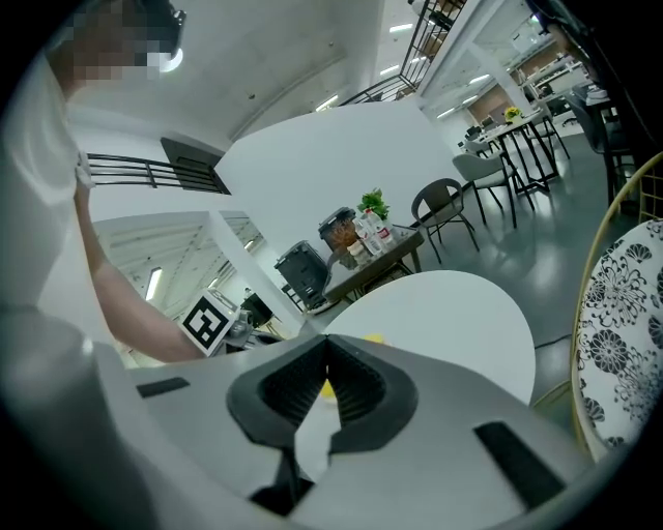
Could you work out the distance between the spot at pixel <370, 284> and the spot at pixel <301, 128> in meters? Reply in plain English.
approx 3.11 meters
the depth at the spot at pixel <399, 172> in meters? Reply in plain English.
Looks like 2.41 meters.
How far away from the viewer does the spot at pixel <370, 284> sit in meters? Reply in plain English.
The depth is 1.29 meters.
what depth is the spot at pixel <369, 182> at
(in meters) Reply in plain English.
The depth is 2.55 meters.
